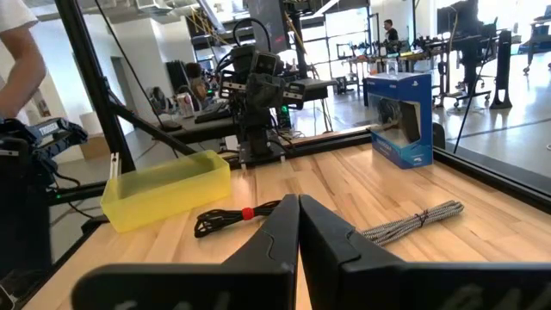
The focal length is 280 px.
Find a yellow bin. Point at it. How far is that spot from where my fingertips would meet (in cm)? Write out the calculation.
Where the fingertips would meet: at (299, 204), depth ≈ 10.9 cm
Yellow bin: at (161, 190), depth ≈ 54.3 cm
Ahead = object depth - fingertip depth = 54.3 - 10.9 = 43.4 cm
Right of the fingertips ≈ -22.8 cm
Down from the fingertips ≈ 4.7 cm
Straight-line distance = √(ahead² + right² + down²) = √(43.4² + (-22.8)² + 4.7²) = 49.2 cm
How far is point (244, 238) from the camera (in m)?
0.443
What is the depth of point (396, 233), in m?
0.377
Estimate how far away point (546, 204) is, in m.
0.380
